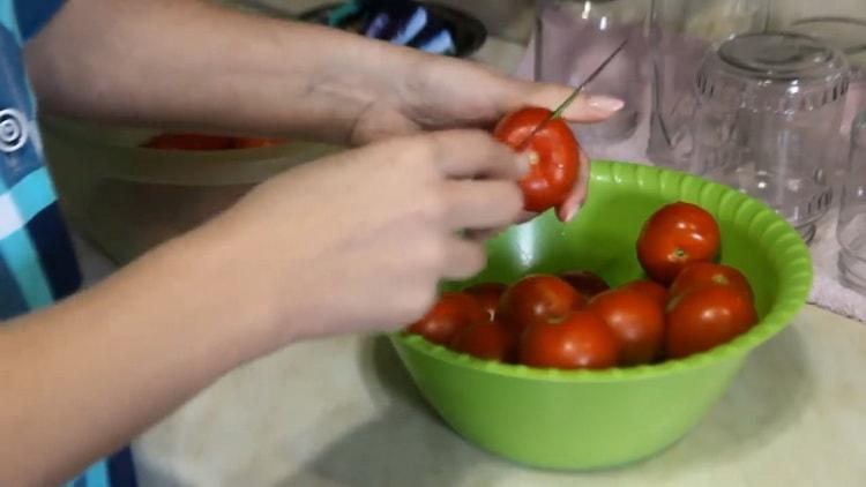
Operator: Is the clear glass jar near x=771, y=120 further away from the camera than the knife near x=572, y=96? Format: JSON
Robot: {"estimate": true}
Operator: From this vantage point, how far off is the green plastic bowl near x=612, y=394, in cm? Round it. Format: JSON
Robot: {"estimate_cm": 102}
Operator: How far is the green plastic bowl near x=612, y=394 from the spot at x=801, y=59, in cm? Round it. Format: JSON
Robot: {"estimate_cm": 40}
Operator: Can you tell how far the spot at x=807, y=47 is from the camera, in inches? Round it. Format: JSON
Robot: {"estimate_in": 52}
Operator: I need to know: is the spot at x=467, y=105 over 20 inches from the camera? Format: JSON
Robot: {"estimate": true}
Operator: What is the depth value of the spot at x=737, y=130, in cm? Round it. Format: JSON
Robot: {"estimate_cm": 138}
